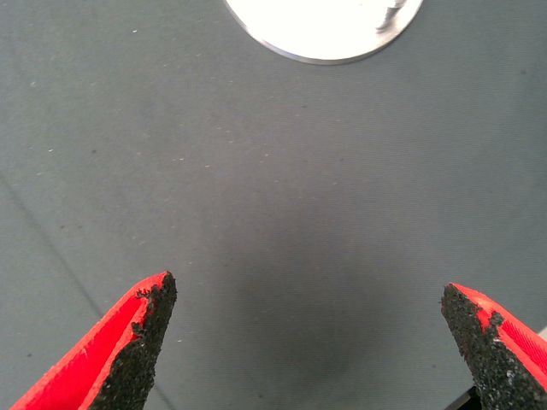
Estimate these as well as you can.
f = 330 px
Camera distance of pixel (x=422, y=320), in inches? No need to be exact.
That's 8 inches.

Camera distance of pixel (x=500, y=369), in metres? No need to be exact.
About 0.07 metres from the camera.

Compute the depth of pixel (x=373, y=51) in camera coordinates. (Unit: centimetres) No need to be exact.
Approximately 20 centimetres.

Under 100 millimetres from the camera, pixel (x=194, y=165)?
No.

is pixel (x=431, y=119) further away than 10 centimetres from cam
Yes.

